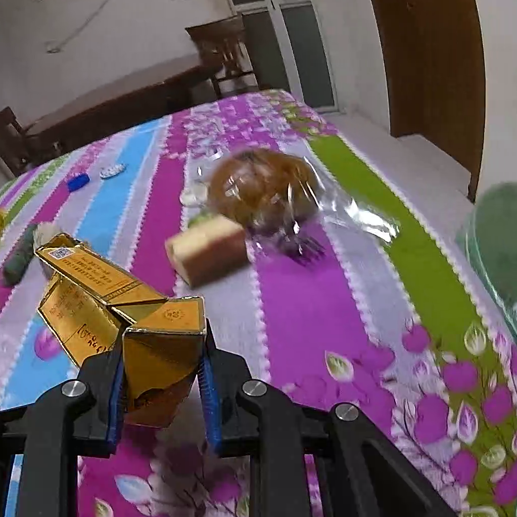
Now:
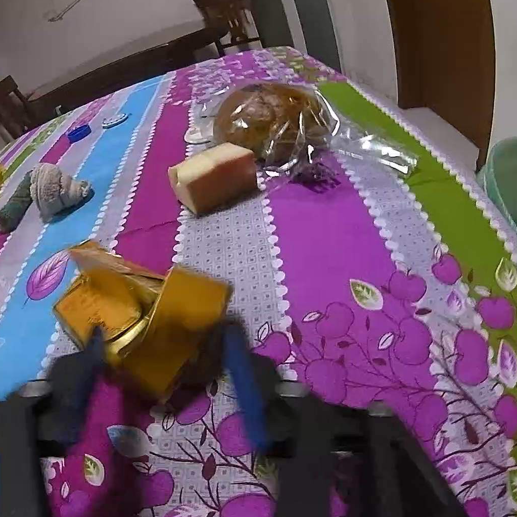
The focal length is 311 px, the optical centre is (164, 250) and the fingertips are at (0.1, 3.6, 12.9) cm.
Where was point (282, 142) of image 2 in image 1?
[271, 216]
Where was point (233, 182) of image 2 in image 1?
[224, 256]
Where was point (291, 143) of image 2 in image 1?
[279, 216]
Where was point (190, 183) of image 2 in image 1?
[185, 260]
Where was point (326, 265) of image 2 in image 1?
[305, 338]
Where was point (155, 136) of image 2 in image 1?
[152, 195]
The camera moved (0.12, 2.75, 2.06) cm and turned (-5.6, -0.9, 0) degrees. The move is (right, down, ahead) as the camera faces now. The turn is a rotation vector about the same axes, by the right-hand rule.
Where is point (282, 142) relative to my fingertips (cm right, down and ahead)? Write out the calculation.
Match in image 1: (271, 216)
Lens distortion: too large to triangulate
Depth by eye ≈ 19.4 cm
Right of the camera ≈ 8.1 cm
Down from the camera ≈ -7.4 cm
Offset = (right, down, depth) − fingertips = (8.1, -7.4, 19.4) − (0.1, 3.6, 12.9) = (8.0, -11.0, 6.5) cm
Between the fingers? no
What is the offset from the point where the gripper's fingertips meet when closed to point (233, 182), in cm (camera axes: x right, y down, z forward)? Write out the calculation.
Match in image 1: (224, 256)
Lens distortion: small
Corrected for the turn = (224, 256) rotated by (5.6, 0.9, 0) degrees = (229, 226)
Disparity in y = 226 − 182 = 44 px
Pixels from centre = 226 − 250 = -24 px
Depth = (focal length × move down − pixels from centre × move ahead) ÷ disparity = (311 × 2.75 − (-24) × 2.06) ÷ 44 = (855.25 − (-49.44)) ÷ 44 = 904.69 ÷ 44 = 20.6 cm
Right of the camera ≈ 4.7 cm
Down from the camera ≈ -4.6 cm
Offset = (right, down, depth) − fingertips = (4.7, -4.6, 20.6) − (0.1, 3.6, 12.9) = (4.6, -8.2, 7.7) cm
Between the fingers? no
